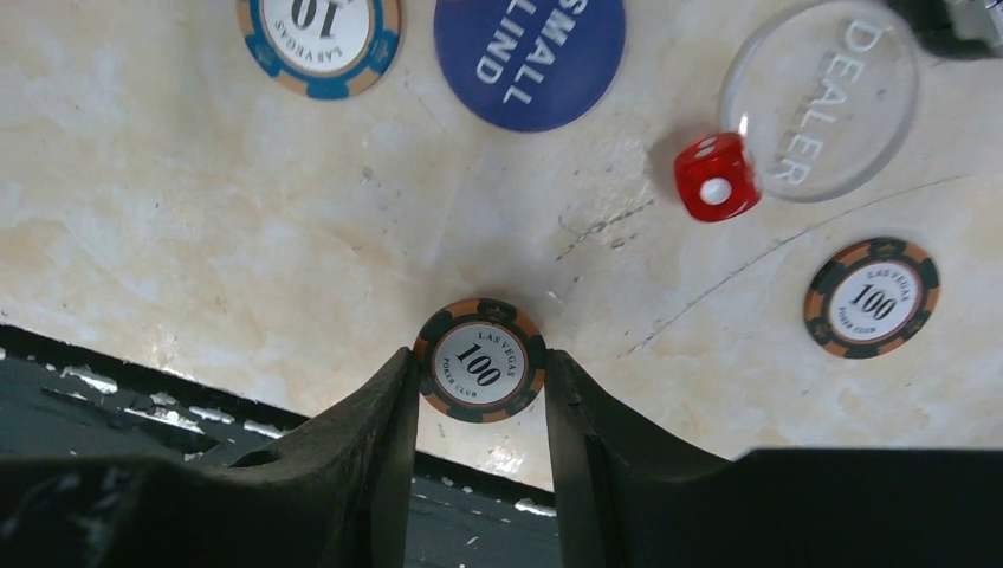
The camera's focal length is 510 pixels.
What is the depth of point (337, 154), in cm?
14.0
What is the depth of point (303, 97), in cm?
13.4
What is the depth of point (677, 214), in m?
0.148
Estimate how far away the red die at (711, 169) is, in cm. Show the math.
Physical size: about 2.2 cm
Edge pixels: (702, 140), (728, 218)
Size in pixels = sqrt((728 - 702)^2 + (218 - 140)^2) = 82 px
Distance from the camera = focal length * physical size / size in pixels = 510 * 2.2 / 82 = 13.7 cm
